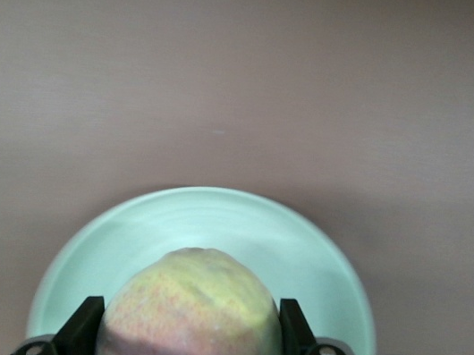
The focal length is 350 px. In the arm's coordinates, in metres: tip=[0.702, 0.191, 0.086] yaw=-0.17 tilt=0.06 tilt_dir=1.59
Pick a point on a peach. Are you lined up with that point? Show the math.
Peach: pixel (190, 329)
Where the gripper would land: (195, 309)
Error right in the image ≈ 0.003 m
Error up in the image ≈ 0.014 m (measured parallel to the ground, though from here the point appears below the landing spot)
Image right, in the arm's axes = (cos(yaw), sin(yaw)) = (cos(-0.17), sin(-0.17)) = (0.986, -0.169)
Image up, in the arm's axes = (-sin(yaw), cos(yaw)) = (0.169, 0.986)
Move = error right × image right + error up × image up = 0.003 × (0.986, -0.169) + 0.014 × (0.169, 0.986) = (0.005, 0.013) m
Goal = tip + move = (0.702, 0.191) + (0.005, 0.013) = (0.707, 0.204) m
Distance to move = √(0.005² + 0.013²) = 0.014 m
Lined up (within 0.02 m)? 0.014 < 0.02, so yes
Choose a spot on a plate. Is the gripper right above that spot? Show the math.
Plate: pixel (283, 249)
Where the gripper would land: (195, 309)
Error right in the image ≈ 0.057 m
Error up in the image ≈ 0.009 m
Image right, in the arm's axes = (cos(yaw), sin(yaw)) = (cos(-0.17), sin(-0.17)) = (0.986, -0.169)
Image up, in the arm's axes = (-sin(yaw), cos(yaw)) = (0.169, 0.986)
Move = error right × image right + error up × image up = 0.057 × (0.986, -0.169) + 0.009 × (0.169, 0.986) = (0.058, -0.001) m
Goal = tip + move = (0.702, 0.191) + (0.058, -0.001) = (0.760, 0.190) m
Distance to move = √(0.058² + (-0.001)²) = 0.058 m
Lined up (within 0.02 m)? 0.058 ≥ 0.02, so no
